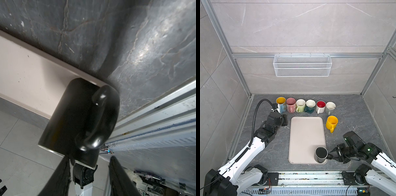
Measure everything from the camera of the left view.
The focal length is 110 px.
Q1. How far must the end effector travel sideways and vertically to aim directly at the metal rail near (186, 105)? Tell me briefly.
A1. 0.125 meters to the right and 0.017 meters up.

Q2. Would the metal rail near (186, 105) remain out ahead of the end effector after it moves 0.032 meters forward?
A2. Yes

